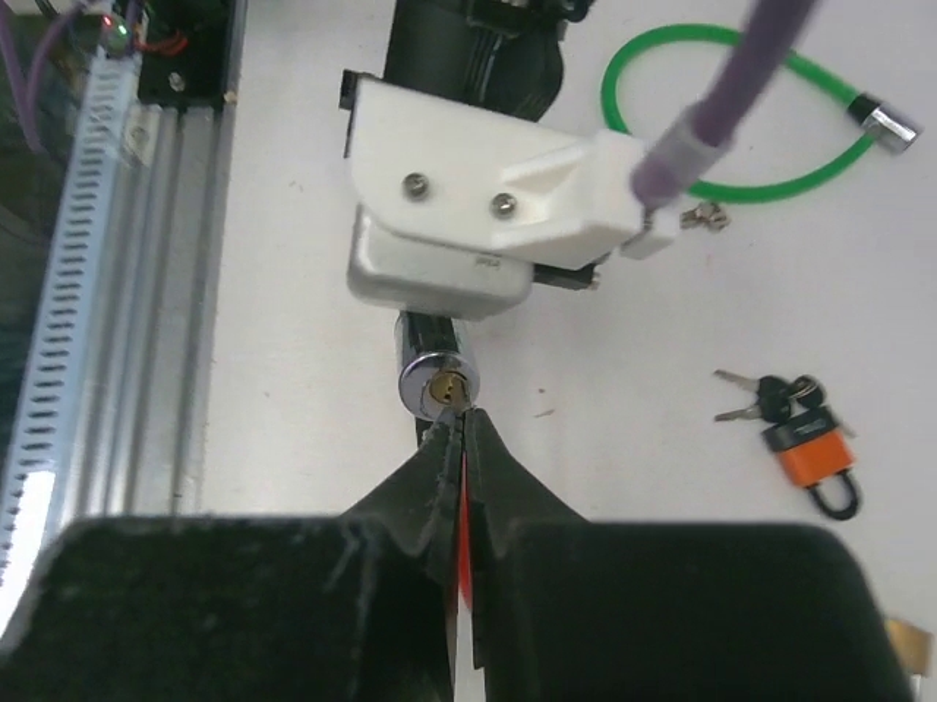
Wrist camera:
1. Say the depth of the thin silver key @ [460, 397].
172 mm
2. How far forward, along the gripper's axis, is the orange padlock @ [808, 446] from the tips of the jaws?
109 mm
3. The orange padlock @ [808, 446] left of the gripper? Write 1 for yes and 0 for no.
0
